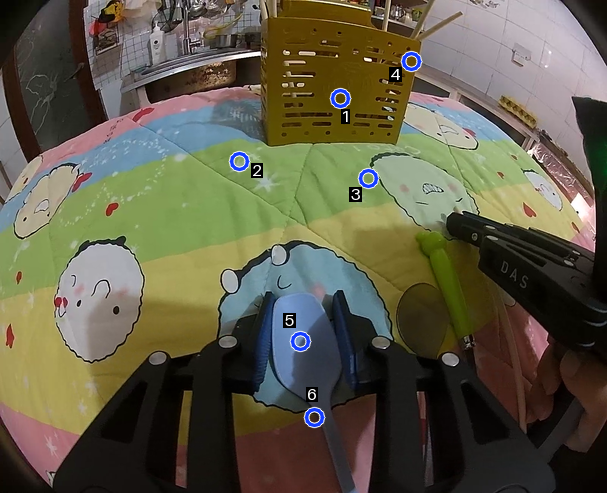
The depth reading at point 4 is 16.4cm.
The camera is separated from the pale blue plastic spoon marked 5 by 10.1cm.
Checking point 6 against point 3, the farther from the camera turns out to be point 3.
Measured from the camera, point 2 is 19.0cm away.
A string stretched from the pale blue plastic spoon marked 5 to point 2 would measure 15.5cm.
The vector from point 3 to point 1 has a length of 8.6cm.
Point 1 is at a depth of 19.1cm.
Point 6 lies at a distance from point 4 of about 29.1cm.
